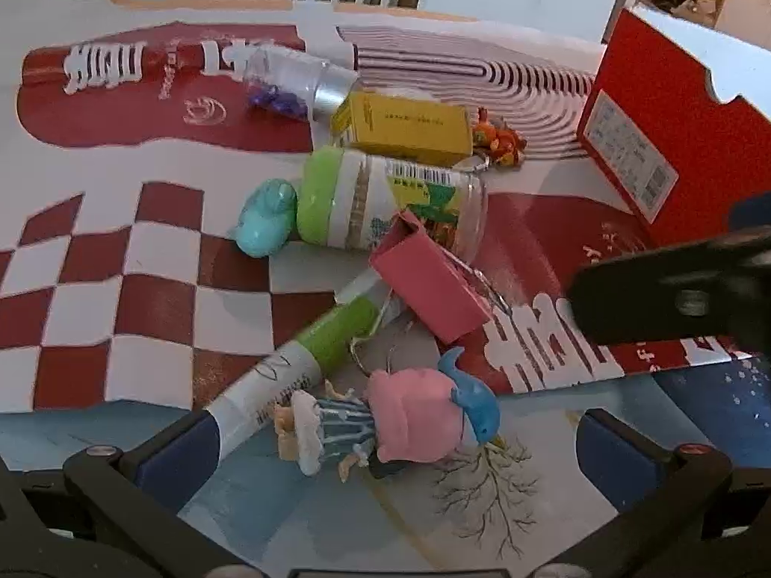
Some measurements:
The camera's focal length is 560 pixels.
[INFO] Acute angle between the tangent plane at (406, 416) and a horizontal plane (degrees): 17
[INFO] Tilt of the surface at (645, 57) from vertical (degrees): 1
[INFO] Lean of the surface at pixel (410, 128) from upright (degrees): 55
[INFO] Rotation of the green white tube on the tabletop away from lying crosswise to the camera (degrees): 50
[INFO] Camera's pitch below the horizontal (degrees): 46
